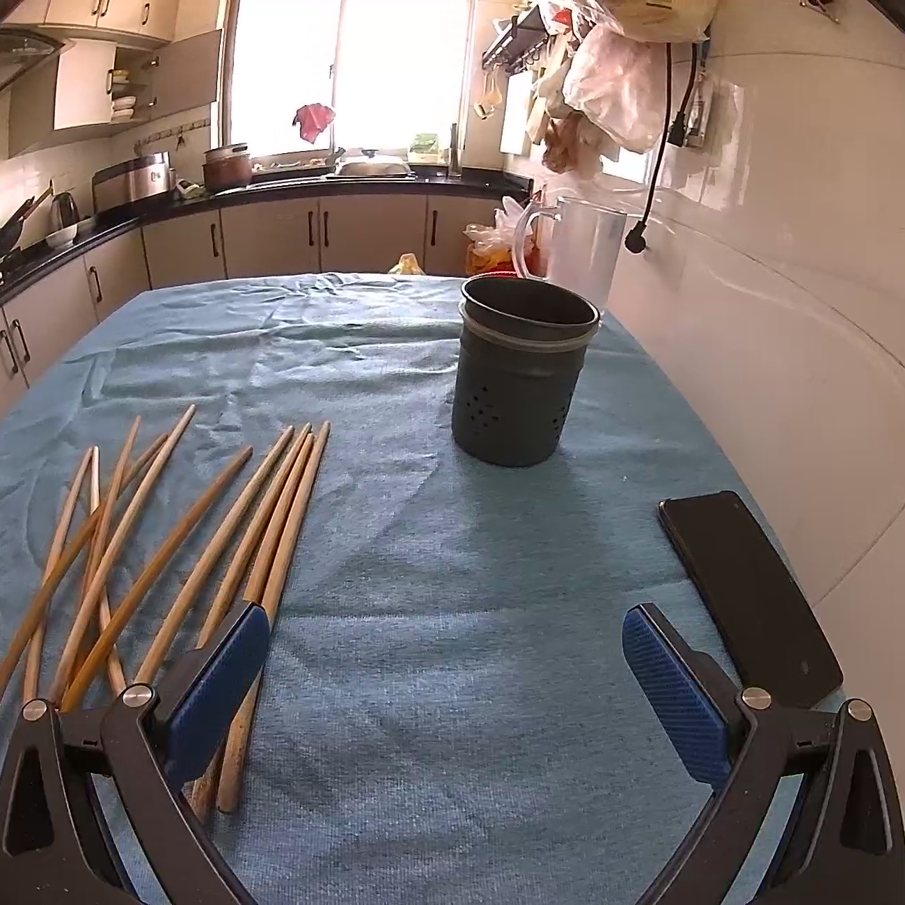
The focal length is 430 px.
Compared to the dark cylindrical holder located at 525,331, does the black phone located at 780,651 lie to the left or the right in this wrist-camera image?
Right
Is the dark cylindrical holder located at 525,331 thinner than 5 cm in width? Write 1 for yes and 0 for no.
0
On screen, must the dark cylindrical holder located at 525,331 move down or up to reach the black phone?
Down
